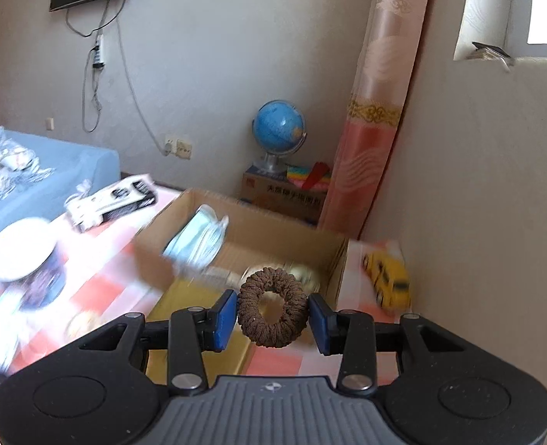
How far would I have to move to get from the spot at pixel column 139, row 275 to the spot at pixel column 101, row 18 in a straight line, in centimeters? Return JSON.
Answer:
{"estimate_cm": 161.1}
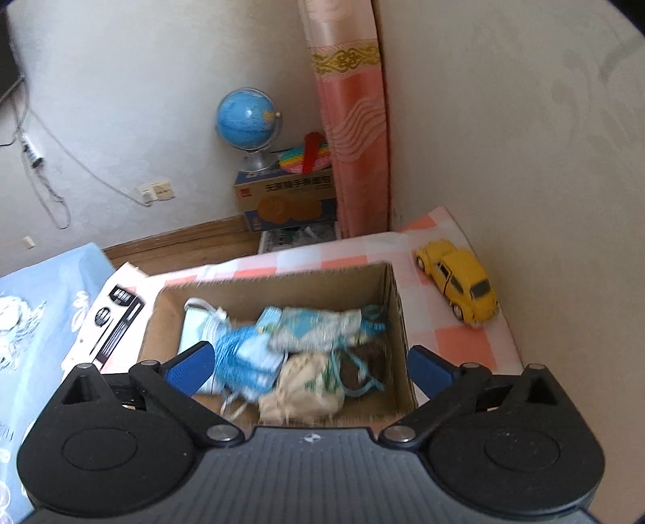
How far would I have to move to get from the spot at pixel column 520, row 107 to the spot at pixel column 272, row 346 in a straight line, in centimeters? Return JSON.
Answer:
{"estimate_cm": 29.8}
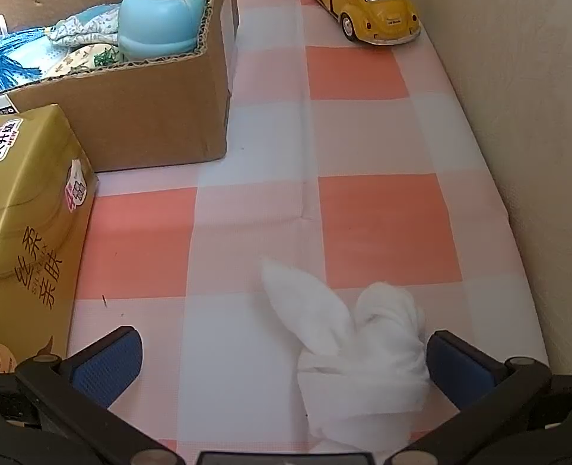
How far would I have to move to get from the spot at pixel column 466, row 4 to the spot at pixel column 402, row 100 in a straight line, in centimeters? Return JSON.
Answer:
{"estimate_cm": 6.6}
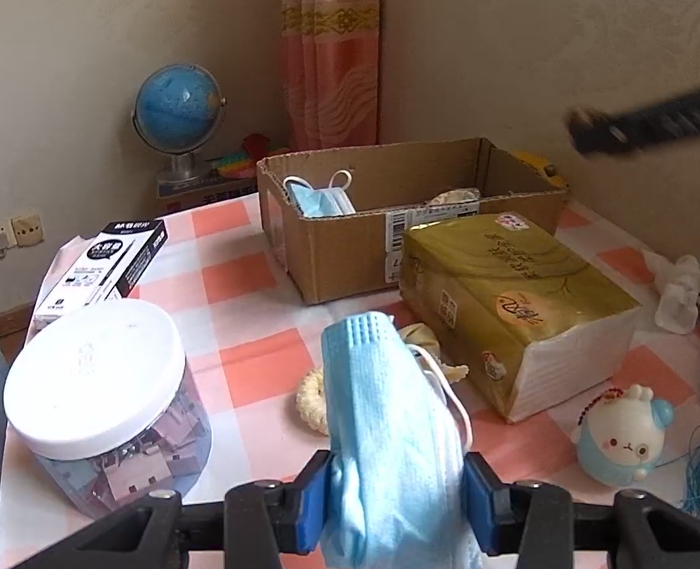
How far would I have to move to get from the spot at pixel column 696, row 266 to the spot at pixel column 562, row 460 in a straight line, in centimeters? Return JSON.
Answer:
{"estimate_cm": 22.2}
